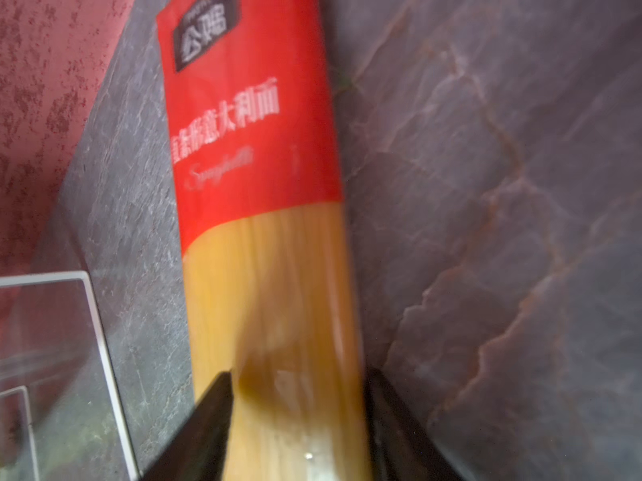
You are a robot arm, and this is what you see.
foreground pick, pixel (x=139, y=328) vs pixel (x=360, y=43) - Pixel (x=360, y=43)
pixel (x=167, y=203)/pixel (x=504, y=298) closer to camera - Pixel (x=504, y=298)
pixel (x=504, y=298) ↔ pixel (x=370, y=456) distance - 6.0 cm
camera depth of pixel (x=380, y=254) - 10.0 cm
pixel (x=139, y=326) distance to camera - 18.9 cm
